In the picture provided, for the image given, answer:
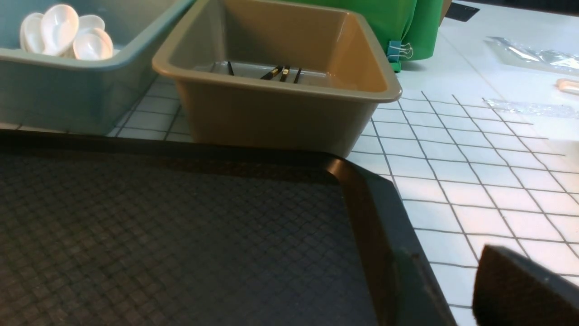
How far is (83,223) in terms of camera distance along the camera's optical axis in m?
0.307

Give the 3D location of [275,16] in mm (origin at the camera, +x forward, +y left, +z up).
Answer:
(584, 31, 219)

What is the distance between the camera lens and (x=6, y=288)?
0.254 meters

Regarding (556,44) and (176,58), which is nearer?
(176,58)

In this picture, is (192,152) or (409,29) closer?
(192,152)

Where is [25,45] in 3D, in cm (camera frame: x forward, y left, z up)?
(44.5, 29.5, 13.5)

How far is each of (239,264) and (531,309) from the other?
228 mm

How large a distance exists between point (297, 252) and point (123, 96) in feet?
0.808

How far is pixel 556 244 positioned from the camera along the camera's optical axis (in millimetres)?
366

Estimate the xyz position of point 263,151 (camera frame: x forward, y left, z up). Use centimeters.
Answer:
(40.4, 3.3, 1.9)

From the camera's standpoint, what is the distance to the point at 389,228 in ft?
1.034

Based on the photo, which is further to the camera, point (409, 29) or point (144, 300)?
point (409, 29)

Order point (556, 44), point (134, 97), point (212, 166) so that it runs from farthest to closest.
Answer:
point (556, 44)
point (134, 97)
point (212, 166)

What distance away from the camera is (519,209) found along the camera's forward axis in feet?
1.318

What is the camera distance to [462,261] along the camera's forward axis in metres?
0.338

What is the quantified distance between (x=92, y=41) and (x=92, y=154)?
0.585ft

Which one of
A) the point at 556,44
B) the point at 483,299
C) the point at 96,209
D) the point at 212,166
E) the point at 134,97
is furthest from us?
the point at 556,44

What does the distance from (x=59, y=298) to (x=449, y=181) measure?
357 mm

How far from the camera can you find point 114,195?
1.100 ft

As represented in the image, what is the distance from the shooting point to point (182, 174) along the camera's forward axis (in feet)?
1.208

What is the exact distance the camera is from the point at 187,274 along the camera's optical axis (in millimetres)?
279

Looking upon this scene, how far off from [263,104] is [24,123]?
0.241 metres

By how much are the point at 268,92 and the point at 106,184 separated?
6.20 inches
